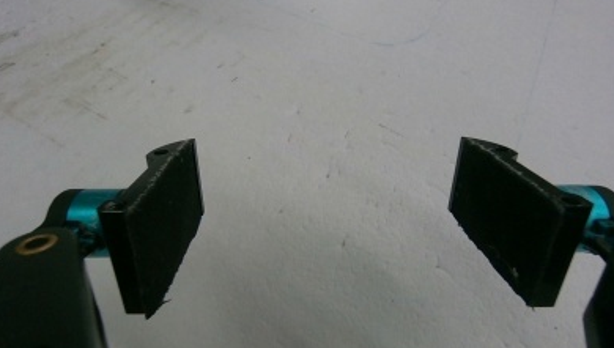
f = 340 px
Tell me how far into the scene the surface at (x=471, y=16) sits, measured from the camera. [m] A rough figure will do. ~0.24 m
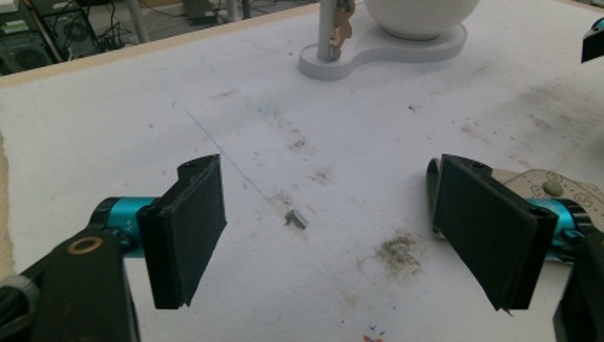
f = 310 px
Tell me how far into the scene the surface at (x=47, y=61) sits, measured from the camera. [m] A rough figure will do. ~1.11 m
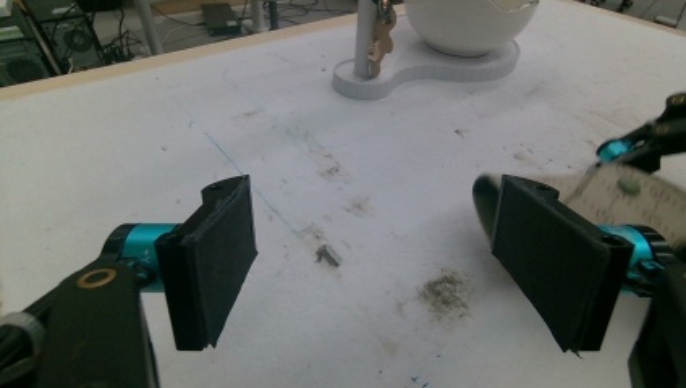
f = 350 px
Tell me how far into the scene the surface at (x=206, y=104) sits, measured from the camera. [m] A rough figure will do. ~0.30 m
